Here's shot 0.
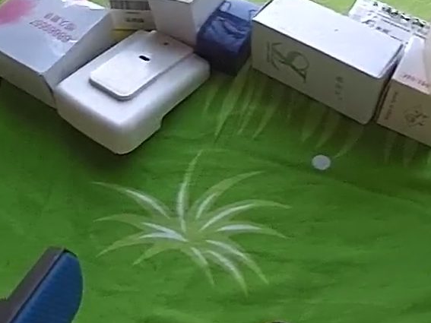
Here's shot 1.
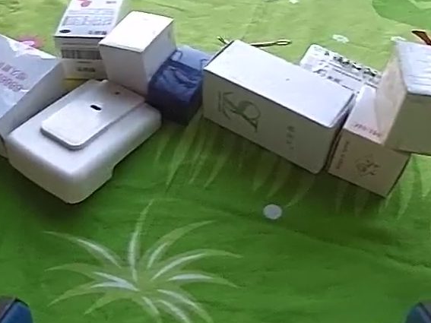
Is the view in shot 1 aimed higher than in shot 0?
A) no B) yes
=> B) yes
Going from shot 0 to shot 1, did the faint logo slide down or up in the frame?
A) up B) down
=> B) down
